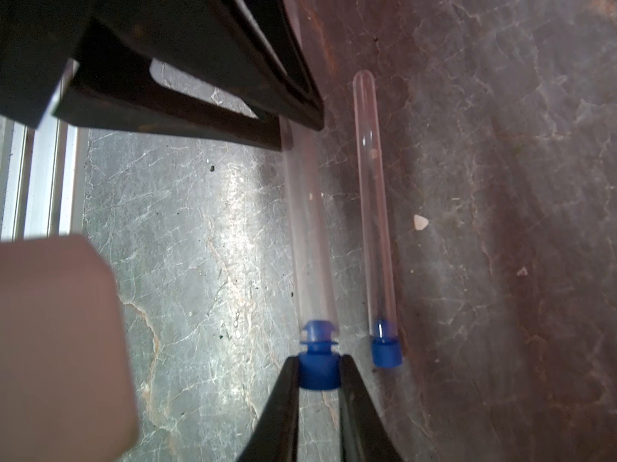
farther one between the point at (481,66) and the point at (44,222):
The point at (44,222)
the point at (150,414) z-depth:
6.5 inches
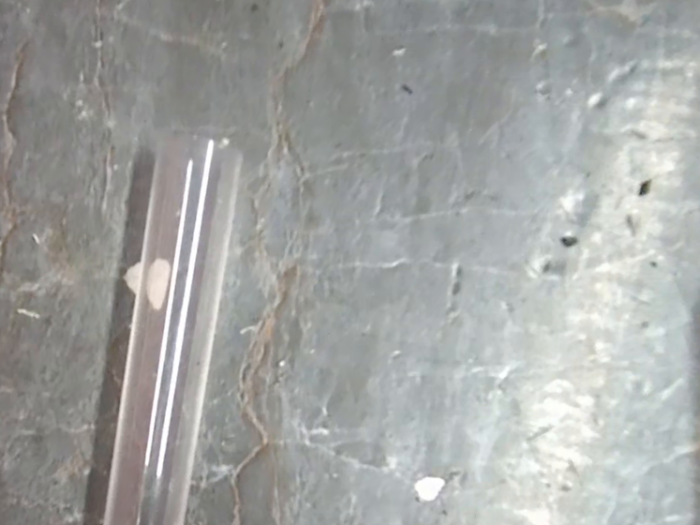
the point at (130,292) z-depth:
4.6 inches
